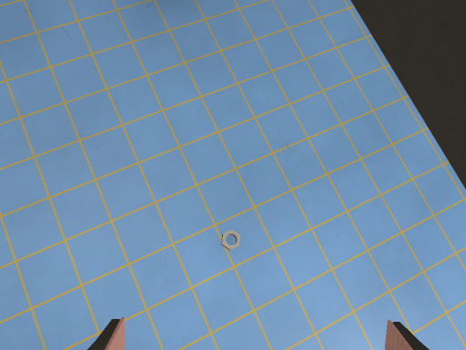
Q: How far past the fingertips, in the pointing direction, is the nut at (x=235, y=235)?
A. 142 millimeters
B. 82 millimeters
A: B. 82 millimeters
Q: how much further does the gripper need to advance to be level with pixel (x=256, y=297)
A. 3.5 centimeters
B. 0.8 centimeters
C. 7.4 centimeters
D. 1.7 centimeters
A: C. 7.4 centimeters
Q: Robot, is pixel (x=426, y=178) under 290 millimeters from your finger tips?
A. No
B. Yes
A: B. Yes
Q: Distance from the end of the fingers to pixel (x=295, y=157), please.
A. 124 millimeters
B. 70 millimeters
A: A. 124 millimeters
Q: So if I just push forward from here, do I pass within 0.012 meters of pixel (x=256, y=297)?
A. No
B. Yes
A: A. No
